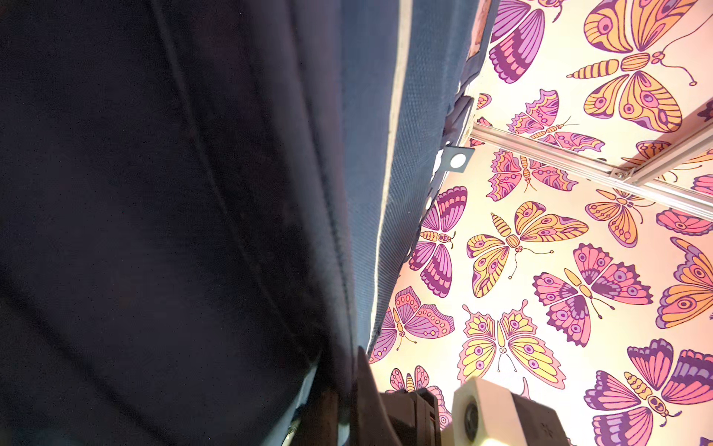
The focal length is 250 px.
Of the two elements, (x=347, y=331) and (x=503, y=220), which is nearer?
(x=347, y=331)

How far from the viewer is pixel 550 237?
686mm

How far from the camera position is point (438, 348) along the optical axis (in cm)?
71.4

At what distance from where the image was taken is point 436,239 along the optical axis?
78.8 centimetres

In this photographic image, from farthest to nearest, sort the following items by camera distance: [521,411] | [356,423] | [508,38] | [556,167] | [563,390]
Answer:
[556,167] > [563,390] > [508,38] > [521,411] > [356,423]

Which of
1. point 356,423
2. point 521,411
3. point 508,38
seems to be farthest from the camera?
point 508,38

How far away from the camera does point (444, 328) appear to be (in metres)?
0.722

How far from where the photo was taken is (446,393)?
2.237 ft

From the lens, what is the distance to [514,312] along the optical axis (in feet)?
2.212

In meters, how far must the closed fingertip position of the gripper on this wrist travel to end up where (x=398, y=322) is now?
0.740

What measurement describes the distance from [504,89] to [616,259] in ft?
1.614

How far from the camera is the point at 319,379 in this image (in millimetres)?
73

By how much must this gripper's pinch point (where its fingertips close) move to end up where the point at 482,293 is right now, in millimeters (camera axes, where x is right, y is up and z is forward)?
(399, -149, 616)

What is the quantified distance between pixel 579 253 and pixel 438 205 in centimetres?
37.1

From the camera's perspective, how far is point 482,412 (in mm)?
124

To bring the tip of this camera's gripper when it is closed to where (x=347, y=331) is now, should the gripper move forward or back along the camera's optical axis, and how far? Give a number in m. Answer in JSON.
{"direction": "back", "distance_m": 0.022}

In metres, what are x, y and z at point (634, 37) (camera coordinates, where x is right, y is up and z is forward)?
(0.485, 0.278, 0.415)

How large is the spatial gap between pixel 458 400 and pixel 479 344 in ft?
2.157

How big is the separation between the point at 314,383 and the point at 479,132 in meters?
0.905

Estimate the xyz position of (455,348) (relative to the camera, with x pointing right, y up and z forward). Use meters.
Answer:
(0.316, -0.343, 0.700)

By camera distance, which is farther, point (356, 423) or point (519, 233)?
point (519, 233)

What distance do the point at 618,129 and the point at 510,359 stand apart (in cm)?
57.2

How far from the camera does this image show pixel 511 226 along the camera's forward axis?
2.378 feet

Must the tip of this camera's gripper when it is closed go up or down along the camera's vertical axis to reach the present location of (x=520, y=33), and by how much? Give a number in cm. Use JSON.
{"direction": "up", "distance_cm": 39.5}

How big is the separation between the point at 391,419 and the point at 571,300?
72.7 centimetres

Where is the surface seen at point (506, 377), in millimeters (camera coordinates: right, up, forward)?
(426, -386, 647)

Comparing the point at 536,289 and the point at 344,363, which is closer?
the point at 344,363
